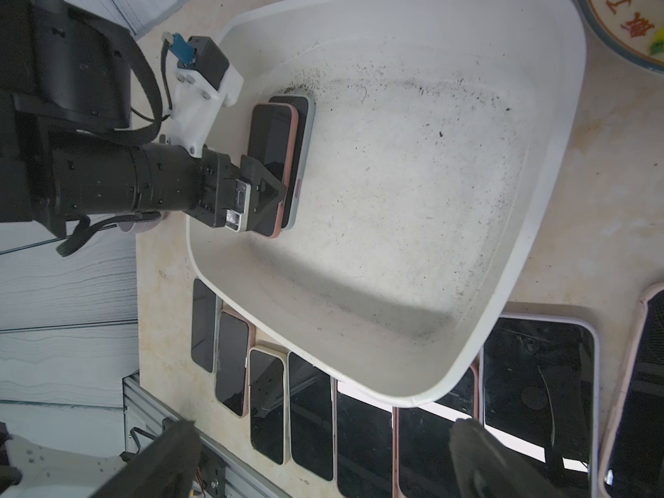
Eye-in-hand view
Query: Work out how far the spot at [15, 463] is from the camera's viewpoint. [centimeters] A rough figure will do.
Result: 29
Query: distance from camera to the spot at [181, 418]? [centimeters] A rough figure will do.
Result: 55
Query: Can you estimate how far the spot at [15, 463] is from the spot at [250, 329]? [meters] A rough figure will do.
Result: 0.28
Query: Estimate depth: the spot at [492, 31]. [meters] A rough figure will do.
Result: 0.21
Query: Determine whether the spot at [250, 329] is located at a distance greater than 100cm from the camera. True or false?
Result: false
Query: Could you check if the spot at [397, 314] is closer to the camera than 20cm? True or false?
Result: false
